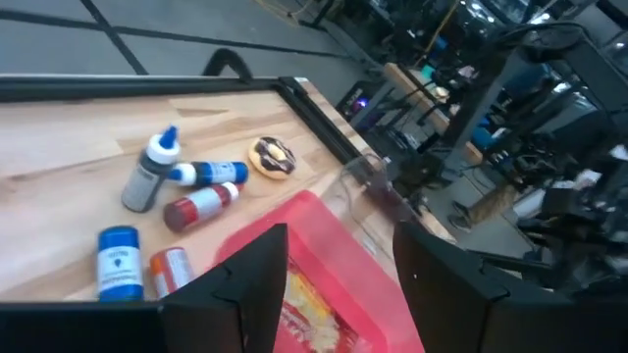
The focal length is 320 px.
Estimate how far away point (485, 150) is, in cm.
196.9
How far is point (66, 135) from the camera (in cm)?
36.1
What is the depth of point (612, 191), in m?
0.411
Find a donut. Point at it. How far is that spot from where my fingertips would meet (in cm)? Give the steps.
Where the fingertips would meet: pixel (345, 235), depth ~ 11.0 cm
Donut: pixel (271, 156), depth ~ 52.9 cm
Ahead = object depth - fingertip depth = 52.9 - 11.0 = 41.9 cm
Right of the fingertips ~ -8.5 cm
Down from the fingertips ~ -5.8 cm
Straight-line distance = sqrt(ahead**2 + right**2 + down**2) = sqrt(41.9**2 + (-8.5)**2 + (-5.8)**2) = 43.1 cm
